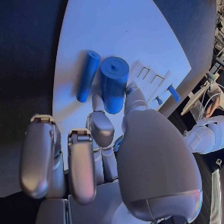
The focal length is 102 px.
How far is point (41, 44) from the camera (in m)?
0.063
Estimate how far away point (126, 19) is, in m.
0.087
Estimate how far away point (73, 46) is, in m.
0.081
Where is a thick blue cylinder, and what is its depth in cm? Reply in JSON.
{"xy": [113, 84], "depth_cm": 11.1}
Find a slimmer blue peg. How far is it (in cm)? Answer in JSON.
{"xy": [89, 76], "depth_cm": 9.9}
